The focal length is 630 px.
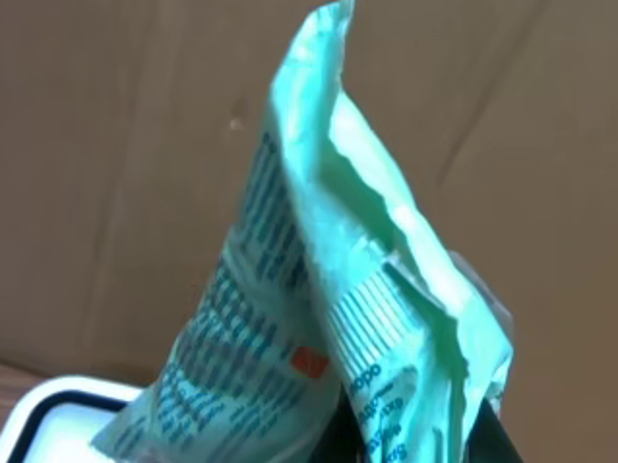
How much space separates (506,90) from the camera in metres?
0.27

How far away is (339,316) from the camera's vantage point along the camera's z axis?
0.279 feet

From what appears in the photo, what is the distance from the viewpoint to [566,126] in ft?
0.89

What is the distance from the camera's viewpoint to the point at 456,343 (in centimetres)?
8.1

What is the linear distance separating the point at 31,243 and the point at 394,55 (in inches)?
9.23

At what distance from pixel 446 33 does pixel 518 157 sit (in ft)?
0.23

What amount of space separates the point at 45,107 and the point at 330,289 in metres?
0.28

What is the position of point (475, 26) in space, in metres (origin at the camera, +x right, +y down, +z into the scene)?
(0.070, -0.087, 0.255)

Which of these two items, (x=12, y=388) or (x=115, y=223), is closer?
(x=115, y=223)

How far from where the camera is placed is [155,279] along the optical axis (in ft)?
1.25

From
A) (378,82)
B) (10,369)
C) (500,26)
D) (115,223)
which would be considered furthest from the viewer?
(10,369)

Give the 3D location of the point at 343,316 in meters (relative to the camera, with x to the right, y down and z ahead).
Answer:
(0.005, 0.011, 0.085)

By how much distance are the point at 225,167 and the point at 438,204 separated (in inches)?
4.26

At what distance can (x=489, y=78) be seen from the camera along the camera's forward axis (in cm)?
26.8

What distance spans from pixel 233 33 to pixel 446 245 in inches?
5.82

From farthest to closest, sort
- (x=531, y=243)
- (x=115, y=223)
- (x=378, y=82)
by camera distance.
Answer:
(x=115, y=223) > (x=531, y=243) > (x=378, y=82)

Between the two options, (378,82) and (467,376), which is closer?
(467,376)

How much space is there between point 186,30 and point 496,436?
0.25m

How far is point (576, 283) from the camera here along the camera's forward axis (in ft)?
1.06

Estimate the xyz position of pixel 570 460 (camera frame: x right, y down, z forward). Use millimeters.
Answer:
(175, 155, 406)

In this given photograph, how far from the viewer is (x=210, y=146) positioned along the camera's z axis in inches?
12.61

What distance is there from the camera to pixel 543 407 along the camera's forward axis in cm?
38.2

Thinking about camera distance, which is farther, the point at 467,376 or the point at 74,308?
the point at 74,308
